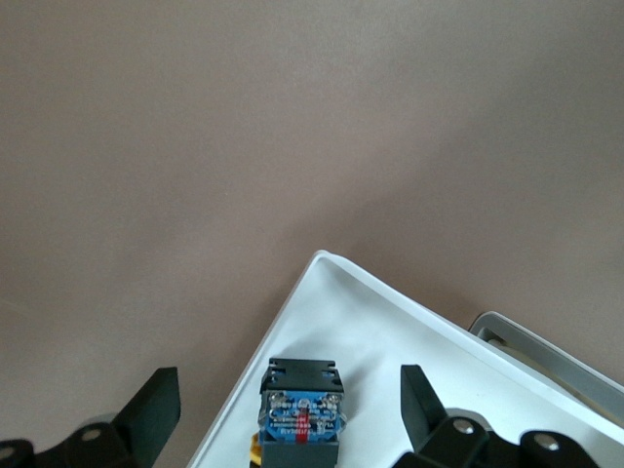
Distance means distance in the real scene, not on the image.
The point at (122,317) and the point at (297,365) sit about 14 cm from each other.
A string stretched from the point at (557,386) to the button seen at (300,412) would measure 12 cm.
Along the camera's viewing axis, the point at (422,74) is 24 cm out.
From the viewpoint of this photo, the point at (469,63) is 24 cm away.
